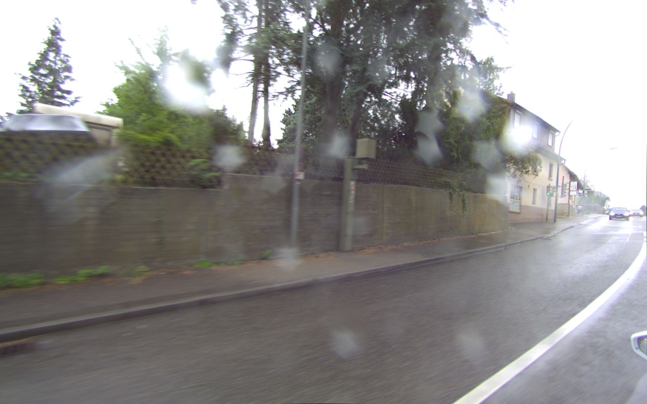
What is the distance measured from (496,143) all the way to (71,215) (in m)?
18.6

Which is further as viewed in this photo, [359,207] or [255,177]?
[359,207]

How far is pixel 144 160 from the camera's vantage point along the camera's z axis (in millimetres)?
6415

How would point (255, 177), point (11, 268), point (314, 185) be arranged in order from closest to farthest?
point (11, 268)
point (255, 177)
point (314, 185)

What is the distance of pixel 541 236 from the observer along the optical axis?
15.6 m

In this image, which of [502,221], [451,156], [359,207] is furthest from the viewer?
[502,221]

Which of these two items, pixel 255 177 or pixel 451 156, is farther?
pixel 451 156

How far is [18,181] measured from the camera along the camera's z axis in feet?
17.2

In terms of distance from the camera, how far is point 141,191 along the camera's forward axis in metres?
6.33

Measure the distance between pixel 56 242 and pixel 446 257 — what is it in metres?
8.83

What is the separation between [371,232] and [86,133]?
780cm

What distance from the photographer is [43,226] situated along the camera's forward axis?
5.40 m

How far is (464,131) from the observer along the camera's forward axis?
17.1m

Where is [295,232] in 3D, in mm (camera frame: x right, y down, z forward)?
(-792, 710, 8715)

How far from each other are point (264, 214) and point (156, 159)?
103 inches

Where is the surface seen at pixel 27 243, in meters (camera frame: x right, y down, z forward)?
(-4.73, 0.60, 5.26)

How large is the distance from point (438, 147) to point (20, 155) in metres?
13.9

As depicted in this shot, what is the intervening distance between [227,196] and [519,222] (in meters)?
21.3

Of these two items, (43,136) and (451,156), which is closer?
(43,136)

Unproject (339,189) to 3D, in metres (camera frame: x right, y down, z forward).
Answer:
(0.40, -0.43, 9.76)

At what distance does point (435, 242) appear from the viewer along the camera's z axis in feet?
38.3

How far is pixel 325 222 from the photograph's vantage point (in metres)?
9.40

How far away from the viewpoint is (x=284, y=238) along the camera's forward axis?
8.45 m
